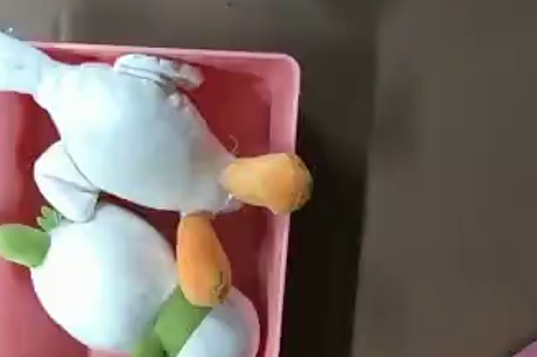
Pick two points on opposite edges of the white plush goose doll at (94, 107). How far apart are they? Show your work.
Actual size ≈ 12.9 cm
Edges: (35, 174), (141, 55)
Apparent size = √((141 - 35)² + (174 - 55)²) = 159 px
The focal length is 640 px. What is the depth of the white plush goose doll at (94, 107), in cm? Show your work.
Distance = focal length × actual size / apparent size = 640 × 12.9 / 159 = 51.9 cm
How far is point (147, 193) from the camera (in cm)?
51.7
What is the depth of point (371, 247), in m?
0.596
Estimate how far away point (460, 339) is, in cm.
60.2
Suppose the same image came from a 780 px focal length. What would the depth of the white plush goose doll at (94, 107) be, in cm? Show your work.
Distance = focal length × actual size / apparent size = 780 × 12.9 / 159 = 63.3 cm
